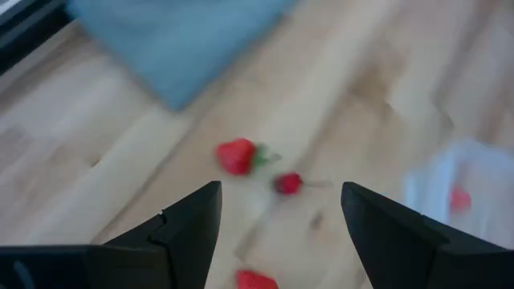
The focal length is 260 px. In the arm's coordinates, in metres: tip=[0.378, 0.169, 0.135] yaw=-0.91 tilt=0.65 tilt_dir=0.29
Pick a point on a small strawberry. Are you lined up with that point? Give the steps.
Small strawberry: pixel (237, 155)
Spot straight below the gripper: (233, 203)
Offset right in the picture ~ -0.003 m
Offset up in the picture ~ 0.037 m
Picture right, in the arm's axes = (cos(yaw), sin(yaw)) = (cos(-0.91), sin(-0.91)) = (0.614, -0.790)
Picture up, in the arm's axes = (-sin(yaw), cos(yaw)) = (0.790, 0.614)
Move = offset right * picture right + offset up * picture up = -0.003 * (0.614, -0.790) + 0.037 * (0.790, 0.614) = (0.027, 0.025) m
New position = tip + move = (0.378, 0.169) + (0.027, 0.025) = (0.405, 0.194) m
Distance to move = sqrt(0.027**2 + 0.025**2) = 0.037 m
Lined up (within 0.02 m)? 0.037 >= 0.02, so no
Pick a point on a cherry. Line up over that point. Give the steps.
Cherry: pixel (288, 184)
Spot straight below the gripper: (233, 203)
Offset right in the picture ~ 0.045 m
Offset up in the picture ~ 0.017 m
Picture right, in the arm's axes = (cos(yaw), sin(yaw)) = (cos(-0.91), sin(-0.91)) = (0.614, -0.790)
Picture up, in the arm's axes = (-sin(yaw), cos(yaw)) = (0.790, 0.614)
Move = offset right * picture right + offset up * picture up = 0.045 * (0.614, -0.790) + 0.017 * (0.790, 0.614) = (0.041, -0.025) m
New position = tip + move = (0.378, 0.169) + (0.041, -0.025) = (0.419, 0.144) m
Distance to move = sqrt(0.041**2 + (-0.025)**2) = 0.048 m
Already lined up (within 0.02 m)? 0.048 >= 0.02, so no
